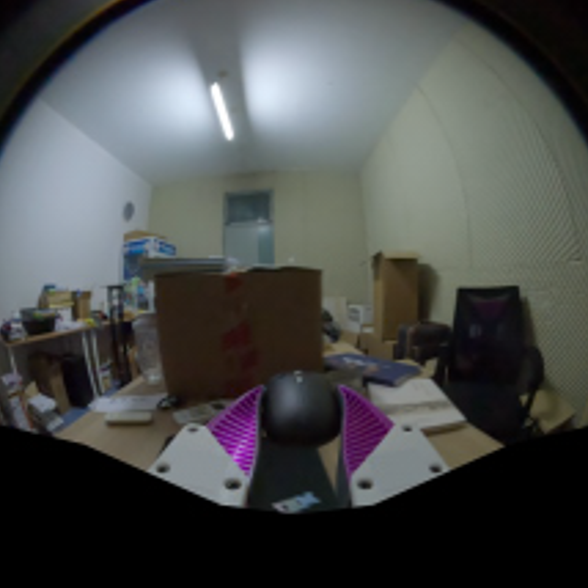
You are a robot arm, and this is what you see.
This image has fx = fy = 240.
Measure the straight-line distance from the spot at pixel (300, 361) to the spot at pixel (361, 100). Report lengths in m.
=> 2.89 meters
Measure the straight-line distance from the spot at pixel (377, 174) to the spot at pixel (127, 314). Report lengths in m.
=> 3.90 meters
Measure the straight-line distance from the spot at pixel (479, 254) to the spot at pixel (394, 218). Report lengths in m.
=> 1.56 meters
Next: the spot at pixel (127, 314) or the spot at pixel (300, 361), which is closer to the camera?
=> The spot at pixel (300, 361)
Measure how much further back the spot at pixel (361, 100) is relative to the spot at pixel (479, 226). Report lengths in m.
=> 0.73 meters
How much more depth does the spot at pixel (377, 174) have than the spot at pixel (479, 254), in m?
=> 1.75 meters
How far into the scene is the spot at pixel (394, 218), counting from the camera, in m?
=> 2.71 meters
